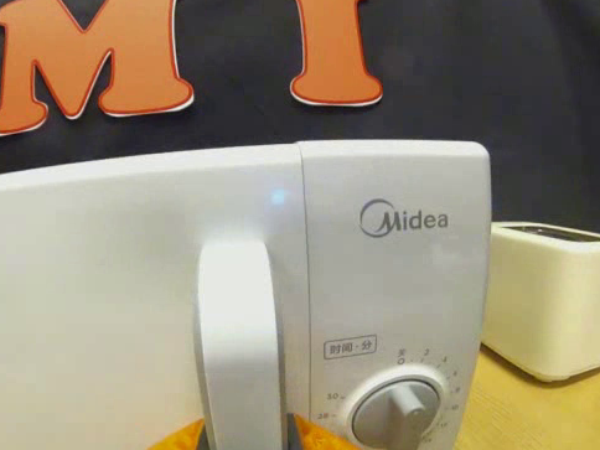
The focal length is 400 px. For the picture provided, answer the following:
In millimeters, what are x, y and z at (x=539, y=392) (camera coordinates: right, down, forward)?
(252, 183, 316)

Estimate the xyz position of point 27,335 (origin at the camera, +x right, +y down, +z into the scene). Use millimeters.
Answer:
(-93, 43, 109)

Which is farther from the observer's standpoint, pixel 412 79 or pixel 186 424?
pixel 412 79

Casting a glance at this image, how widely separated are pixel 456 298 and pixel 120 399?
12.8 centimetres

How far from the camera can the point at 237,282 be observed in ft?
0.34

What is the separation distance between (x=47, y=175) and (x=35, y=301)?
49mm

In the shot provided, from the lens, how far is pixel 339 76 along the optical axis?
1.917 ft

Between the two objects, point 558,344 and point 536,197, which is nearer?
point 558,344

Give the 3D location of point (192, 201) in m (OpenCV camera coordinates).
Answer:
(-0.031, -0.008, 0.114)

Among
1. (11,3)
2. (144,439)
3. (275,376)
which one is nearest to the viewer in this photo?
(275,376)

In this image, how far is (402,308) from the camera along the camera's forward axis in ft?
0.43

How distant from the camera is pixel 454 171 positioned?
0.13 m

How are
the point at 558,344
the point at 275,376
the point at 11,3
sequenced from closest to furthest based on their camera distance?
the point at 275,376 < the point at 558,344 < the point at 11,3

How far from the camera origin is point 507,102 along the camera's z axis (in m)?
0.61

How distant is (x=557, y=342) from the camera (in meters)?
0.31

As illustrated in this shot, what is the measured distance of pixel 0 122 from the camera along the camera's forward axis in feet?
1.67

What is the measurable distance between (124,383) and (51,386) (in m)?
0.03

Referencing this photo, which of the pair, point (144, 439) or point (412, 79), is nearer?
point (144, 439)

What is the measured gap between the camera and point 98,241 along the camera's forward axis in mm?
110

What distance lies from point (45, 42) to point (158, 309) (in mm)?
667

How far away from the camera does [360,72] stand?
0.59 meters

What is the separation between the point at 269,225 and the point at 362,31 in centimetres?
59.8

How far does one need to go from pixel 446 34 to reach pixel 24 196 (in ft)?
2.28
